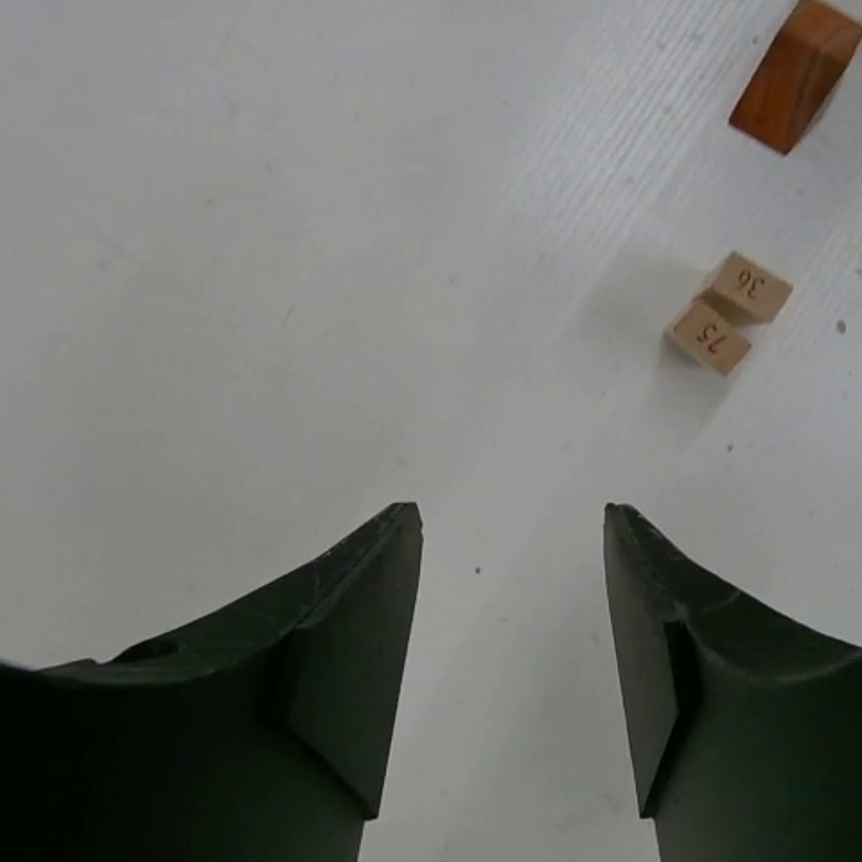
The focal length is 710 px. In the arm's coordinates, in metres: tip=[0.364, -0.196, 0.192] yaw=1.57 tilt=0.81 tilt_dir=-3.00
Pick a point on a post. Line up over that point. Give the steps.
Post: at (796, 76)
Spot straight below the gripper: (577, 440)
Gap right in the picture ≈ 0.089 m
Gap up in the picture ≈ 0.147 m
Picture right, in the arm's axes = (cos(yaw), sin(yaw)) = (cos(1.57), sin(1.57)) = (0.001, 1.000)
Picture up, in the arm's axes = (-sin(yaw), cos(yaw)) = (-1.000, 0.001)
Move = gap right * picture right + gap up * picture up = 0.089 * (0.001, 1.000) + 0.147 * (-1.000, 0.001) = (-0.147, 0.089) m
Goal = tip + move = (0.364, -0.196) + (-0.147, 0.089) = (0.217, -0.107) m
Length of the move = sqrt((-0.147)^2 + 0.089^2) = 0.172 m
Lined up before the move (within 0.02 m)? 0.172 >= 0.02, so no
